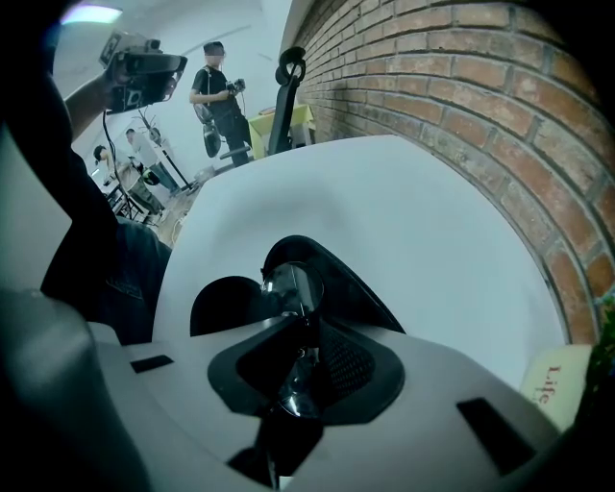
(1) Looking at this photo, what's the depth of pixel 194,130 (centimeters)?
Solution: 156.9 centimeters.
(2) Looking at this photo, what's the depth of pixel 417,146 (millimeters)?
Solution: 296 millimeters.
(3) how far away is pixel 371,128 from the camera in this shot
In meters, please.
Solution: 0.462 meters.
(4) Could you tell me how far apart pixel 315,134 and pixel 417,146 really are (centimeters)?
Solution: 139.1 centimeters.
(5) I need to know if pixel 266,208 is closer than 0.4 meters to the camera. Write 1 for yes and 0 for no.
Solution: 1
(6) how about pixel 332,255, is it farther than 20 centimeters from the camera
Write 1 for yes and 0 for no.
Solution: 0
